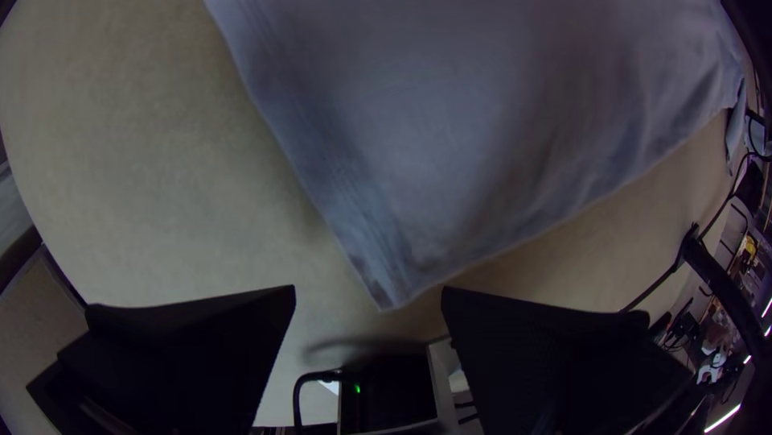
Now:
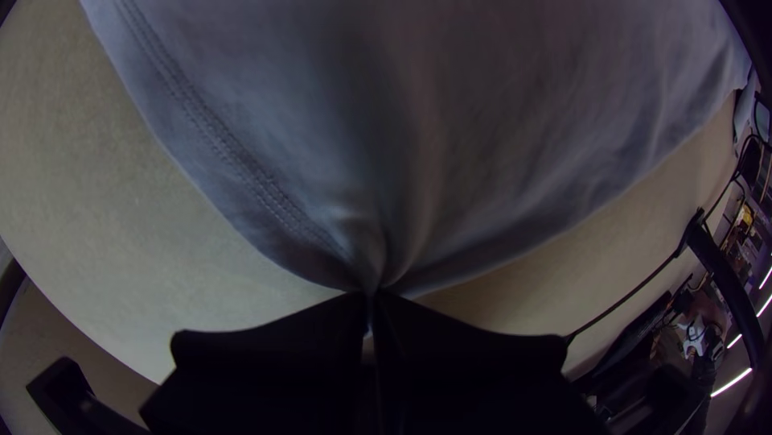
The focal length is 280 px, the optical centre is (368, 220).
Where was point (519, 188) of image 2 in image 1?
[531, 182]
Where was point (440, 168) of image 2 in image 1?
[473, 160]
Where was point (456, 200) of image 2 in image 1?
[484, 188]
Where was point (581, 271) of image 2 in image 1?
[584, 271]
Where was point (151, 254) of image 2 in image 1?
[207, 219]
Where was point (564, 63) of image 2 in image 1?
[564, 86]
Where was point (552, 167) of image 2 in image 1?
[557, 168]
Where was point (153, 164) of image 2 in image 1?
[237, 132]
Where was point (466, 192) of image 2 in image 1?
[492, 182]
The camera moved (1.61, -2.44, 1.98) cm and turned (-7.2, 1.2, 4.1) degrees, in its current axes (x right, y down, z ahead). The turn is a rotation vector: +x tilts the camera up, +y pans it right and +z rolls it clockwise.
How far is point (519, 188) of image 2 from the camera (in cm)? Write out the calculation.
Same point in image 1: (531, 182)
Lens distortion: too large to triangulate
Estimated depth ≈ 8.7 cm
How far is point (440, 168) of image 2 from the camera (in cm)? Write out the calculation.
Same point in image 1: (473, 160)
Lens distortion: too large to triangulate
Estimated depth ≈ 8.1 cm
